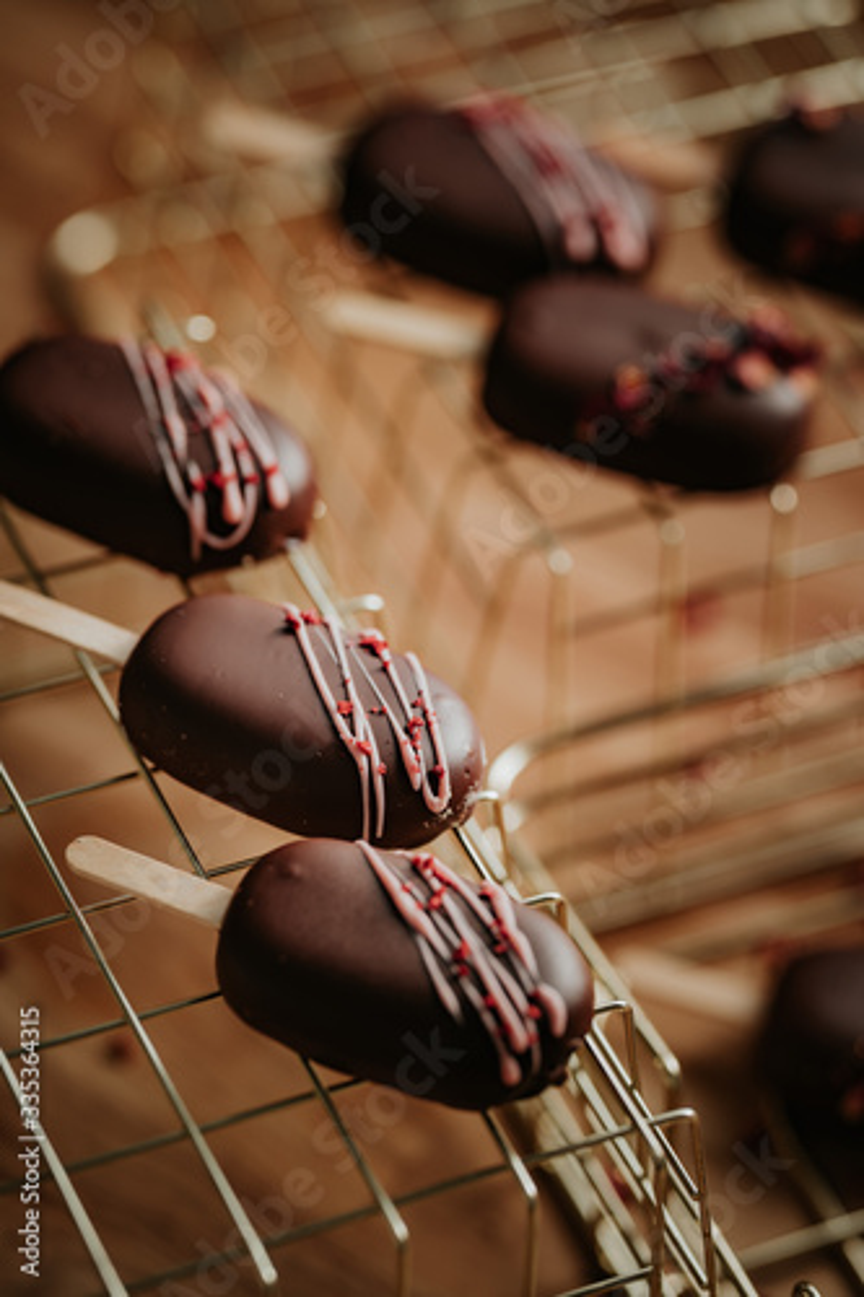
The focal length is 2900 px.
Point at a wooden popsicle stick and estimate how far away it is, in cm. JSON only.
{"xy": [403, 325], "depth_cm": 74.6}
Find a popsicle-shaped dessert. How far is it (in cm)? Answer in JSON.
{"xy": [385, 963], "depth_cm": 58.1}
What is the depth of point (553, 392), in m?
0.735
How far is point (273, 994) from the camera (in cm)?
58.4
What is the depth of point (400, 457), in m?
0.856
